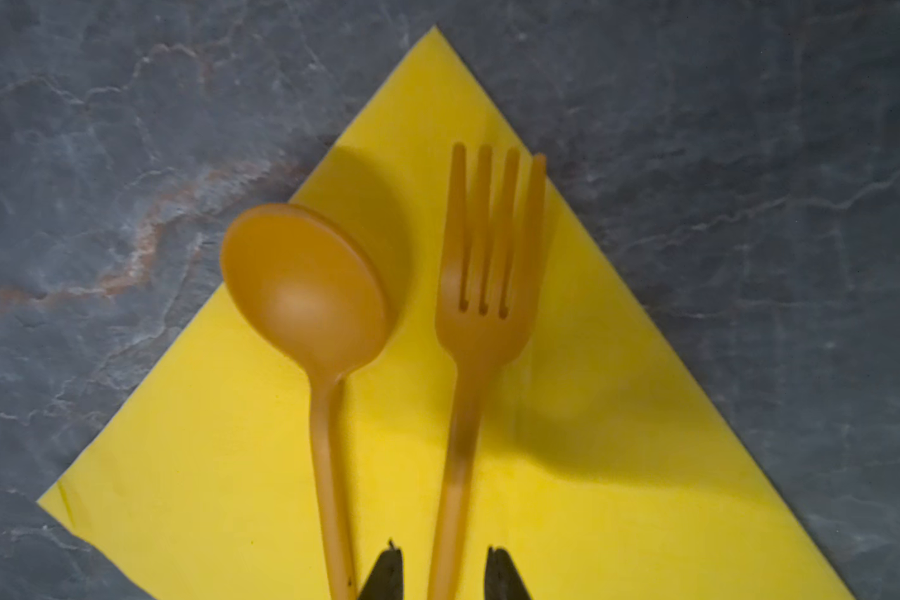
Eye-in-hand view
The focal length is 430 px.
Does the spoon at x=303, y=282 lie within pixel columns 0 to width / 2?
yes
If this photo were mirrored horizontally, which would appear on the left, the spoon at x=303, y=282 or the fork at x=493, y=251?
the fork
